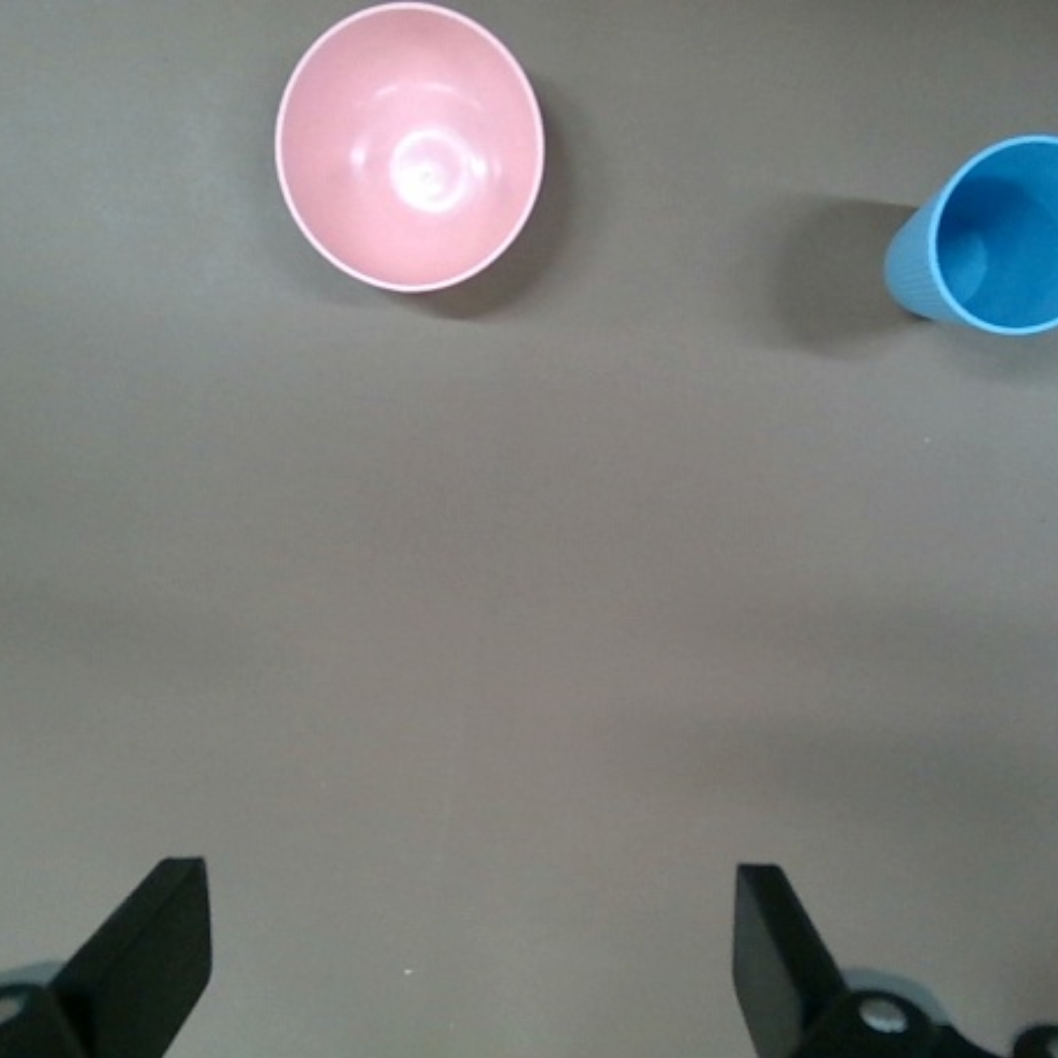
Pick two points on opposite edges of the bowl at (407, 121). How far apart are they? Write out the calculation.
True size ~ 13.3 cm
Edge pixels: (310, 47), (506, 243)
Size in pixels = sqrt((506 - 310)**2 + (243 - 47)**2) = 277 px
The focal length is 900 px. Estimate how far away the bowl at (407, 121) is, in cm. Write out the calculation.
Distance = focal length * true size / size in pixels = 900 * 13.3 / 277 = 43.2 cm
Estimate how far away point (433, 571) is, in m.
0.543
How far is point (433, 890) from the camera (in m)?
0.588
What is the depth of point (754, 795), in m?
0.560
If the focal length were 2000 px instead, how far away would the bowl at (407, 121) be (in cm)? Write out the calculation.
Distance = focal length * true size / size in pixels = 2000 * 13.3 / 277 = 96.0 cm
